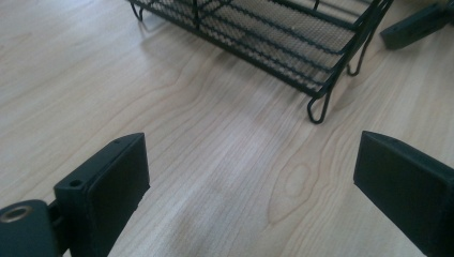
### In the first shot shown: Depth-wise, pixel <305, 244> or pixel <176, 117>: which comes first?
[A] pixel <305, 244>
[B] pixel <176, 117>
A

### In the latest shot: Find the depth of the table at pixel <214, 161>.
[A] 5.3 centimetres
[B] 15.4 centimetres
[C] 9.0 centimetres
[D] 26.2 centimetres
B

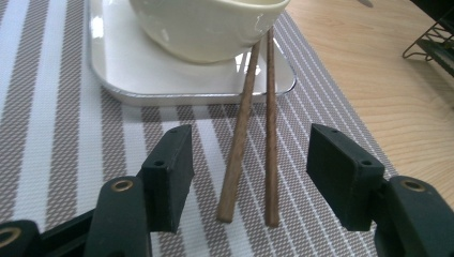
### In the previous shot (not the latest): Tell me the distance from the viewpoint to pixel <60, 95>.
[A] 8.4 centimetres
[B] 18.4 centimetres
B

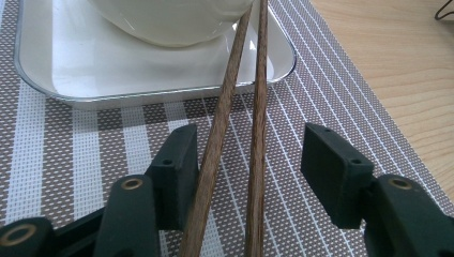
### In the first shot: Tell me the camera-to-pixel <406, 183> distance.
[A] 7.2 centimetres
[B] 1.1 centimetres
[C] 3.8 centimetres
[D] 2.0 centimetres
A

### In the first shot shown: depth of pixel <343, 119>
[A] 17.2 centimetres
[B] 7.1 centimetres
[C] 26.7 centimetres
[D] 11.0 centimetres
A

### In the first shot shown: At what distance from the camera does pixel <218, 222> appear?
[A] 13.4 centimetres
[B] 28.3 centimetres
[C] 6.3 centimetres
A

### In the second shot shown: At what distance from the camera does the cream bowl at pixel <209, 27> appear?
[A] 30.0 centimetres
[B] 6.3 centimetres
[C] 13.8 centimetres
C

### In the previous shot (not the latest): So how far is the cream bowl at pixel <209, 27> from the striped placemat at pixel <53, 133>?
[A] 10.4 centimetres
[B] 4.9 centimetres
A

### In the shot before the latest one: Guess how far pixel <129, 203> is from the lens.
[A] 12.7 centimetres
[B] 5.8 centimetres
B

